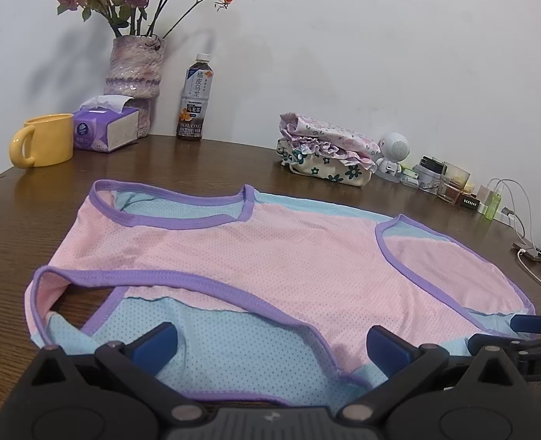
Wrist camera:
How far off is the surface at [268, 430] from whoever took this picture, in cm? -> 4.9 centimeters
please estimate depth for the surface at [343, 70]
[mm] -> 680 millimeters
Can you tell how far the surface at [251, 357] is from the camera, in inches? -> 5.8 inches
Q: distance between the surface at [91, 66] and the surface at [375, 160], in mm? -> 817 millimeters
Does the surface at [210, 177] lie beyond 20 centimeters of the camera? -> yes
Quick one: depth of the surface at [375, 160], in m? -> 0.768 meters
